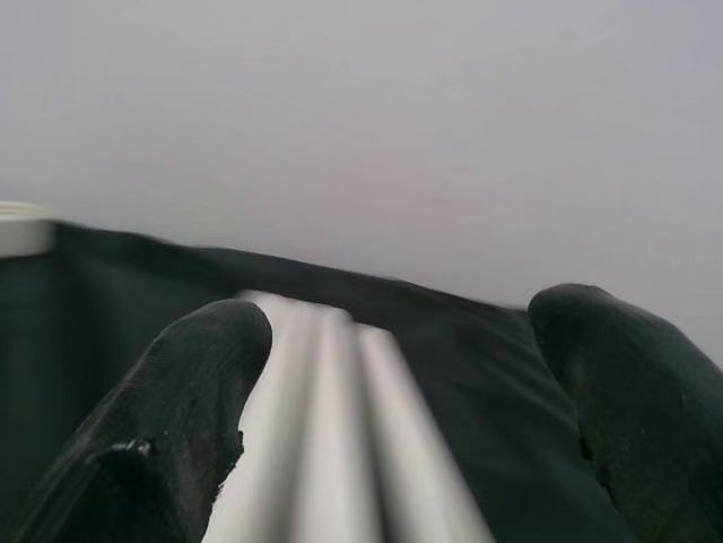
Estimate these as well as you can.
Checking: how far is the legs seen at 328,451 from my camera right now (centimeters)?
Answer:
The scene depth at the legs seen at 328,451 is 20.3 centimeters.
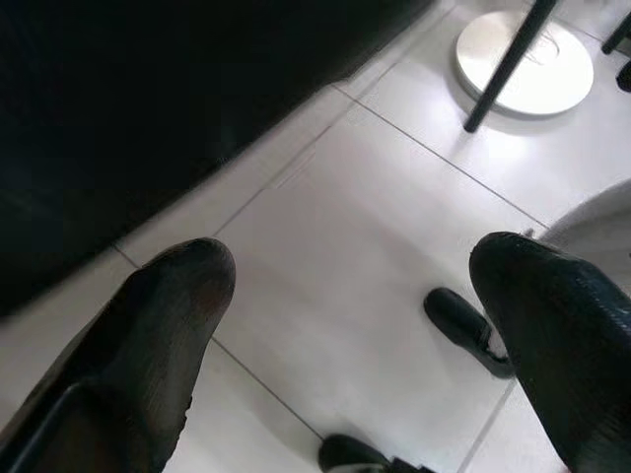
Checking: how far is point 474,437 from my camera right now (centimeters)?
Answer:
The scene depth at point 474,437 is 60.3 centimeters.
